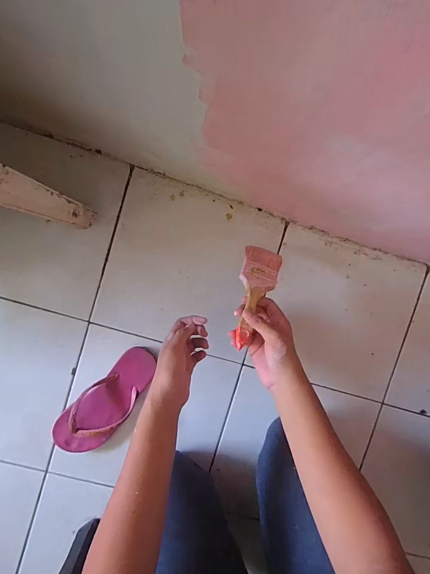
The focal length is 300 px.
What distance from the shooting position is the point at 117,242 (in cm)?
56.2

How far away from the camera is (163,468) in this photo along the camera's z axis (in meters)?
0.389

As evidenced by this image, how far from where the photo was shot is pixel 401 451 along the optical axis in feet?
2.572

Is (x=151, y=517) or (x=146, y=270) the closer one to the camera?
(x=151, y=517)

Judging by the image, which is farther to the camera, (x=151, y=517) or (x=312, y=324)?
(x=312, y=324)

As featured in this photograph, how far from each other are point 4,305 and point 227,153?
0.483 m

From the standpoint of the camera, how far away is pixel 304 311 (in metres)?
0.588

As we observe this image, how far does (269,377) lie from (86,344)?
351 millimetres

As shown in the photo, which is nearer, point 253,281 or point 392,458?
point 253,281

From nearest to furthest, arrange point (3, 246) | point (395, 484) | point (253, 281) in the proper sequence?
point (253, 281) → point (3, 246) → point (395, 484)

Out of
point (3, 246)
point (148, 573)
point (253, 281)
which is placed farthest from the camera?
point (3, 246)

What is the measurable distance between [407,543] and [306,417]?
69.4 centimetres

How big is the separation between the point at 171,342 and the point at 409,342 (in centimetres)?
49.3

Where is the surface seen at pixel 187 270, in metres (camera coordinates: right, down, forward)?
(-0.051, -0.031, 0.570)

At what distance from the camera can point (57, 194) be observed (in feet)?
1.270

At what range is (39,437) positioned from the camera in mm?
602

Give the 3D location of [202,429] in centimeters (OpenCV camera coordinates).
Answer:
(-2.3, 27.6, 58.6)

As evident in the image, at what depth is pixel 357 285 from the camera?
0.586 metres

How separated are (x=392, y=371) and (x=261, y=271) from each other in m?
0.366

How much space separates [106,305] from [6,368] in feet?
0.722

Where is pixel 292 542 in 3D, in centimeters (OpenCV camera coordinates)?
(11.0, 36.0, 42.3)

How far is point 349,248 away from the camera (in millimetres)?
575

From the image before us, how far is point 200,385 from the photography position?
22.57 inches
